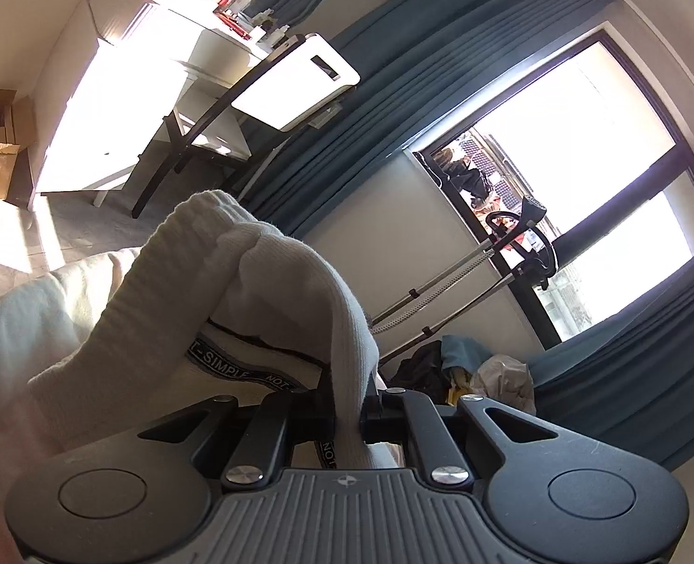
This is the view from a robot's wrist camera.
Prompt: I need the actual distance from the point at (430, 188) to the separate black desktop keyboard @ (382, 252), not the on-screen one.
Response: I can't spot any separate black desktop keyboard.

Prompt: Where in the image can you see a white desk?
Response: (132, 118)

